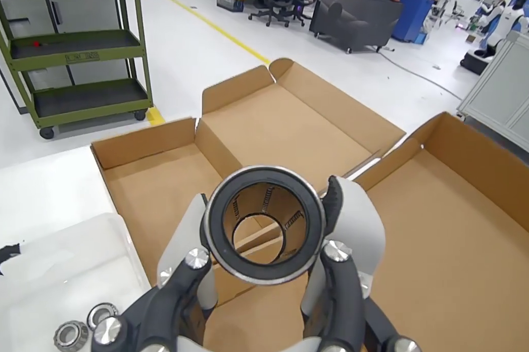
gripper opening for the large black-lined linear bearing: 0.050 m
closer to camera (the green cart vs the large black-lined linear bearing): the large black-lined linear bearing
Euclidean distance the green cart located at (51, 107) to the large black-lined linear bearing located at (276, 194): 1.694 m
